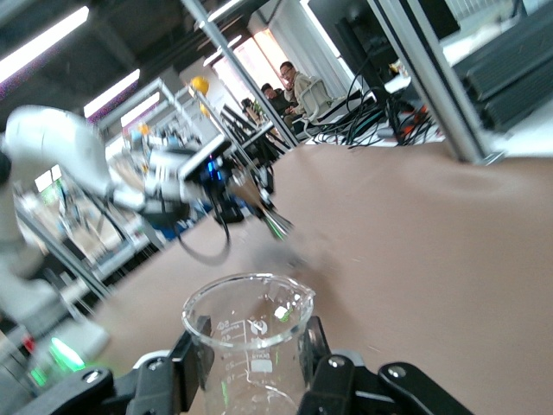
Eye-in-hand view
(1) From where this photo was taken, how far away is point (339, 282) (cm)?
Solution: about 49.2 centimetres
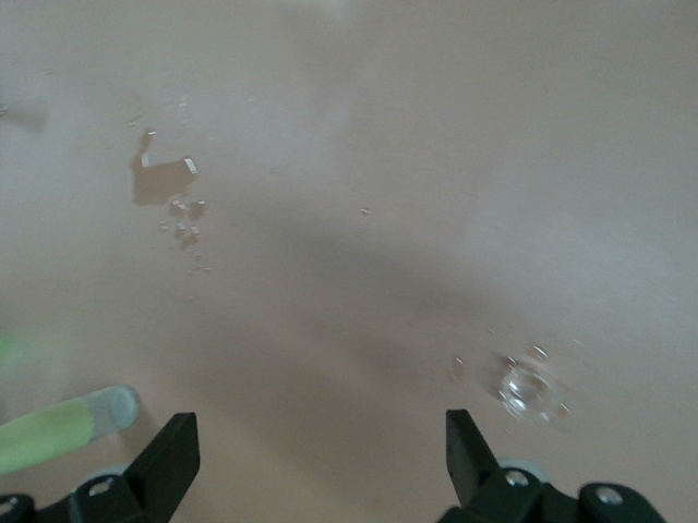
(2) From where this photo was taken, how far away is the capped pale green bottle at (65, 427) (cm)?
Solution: about 57.7 centimetres
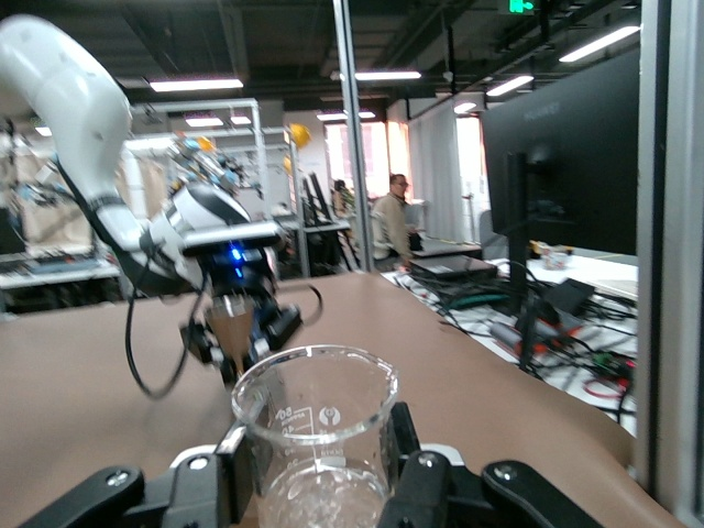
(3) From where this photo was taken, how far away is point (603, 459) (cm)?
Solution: about 39.2 centimetres
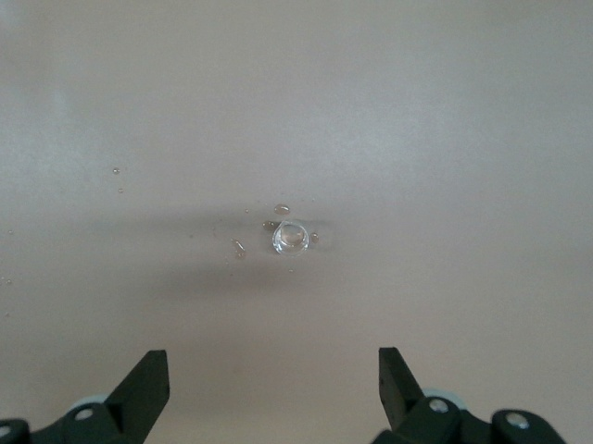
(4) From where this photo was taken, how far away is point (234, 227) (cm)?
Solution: about 56.7 centimetres
